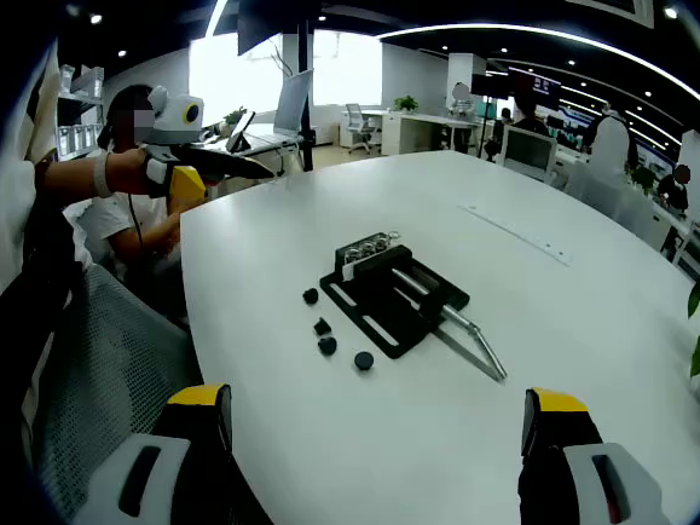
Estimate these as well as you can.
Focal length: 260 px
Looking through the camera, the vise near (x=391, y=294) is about 30cm away.
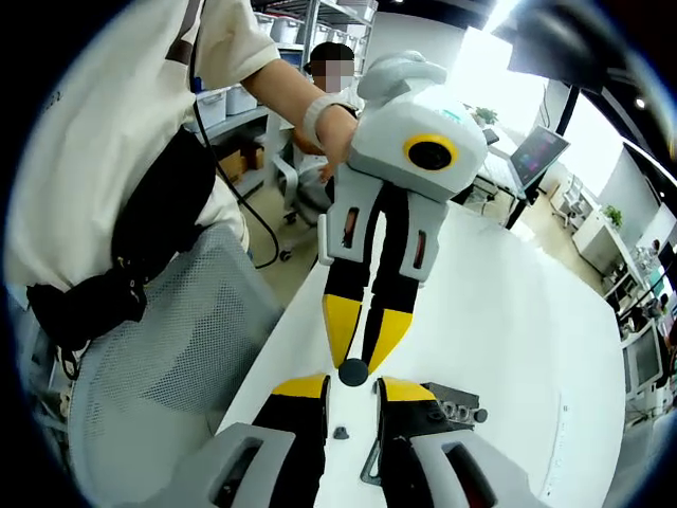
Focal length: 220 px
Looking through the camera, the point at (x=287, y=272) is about 123cm away.
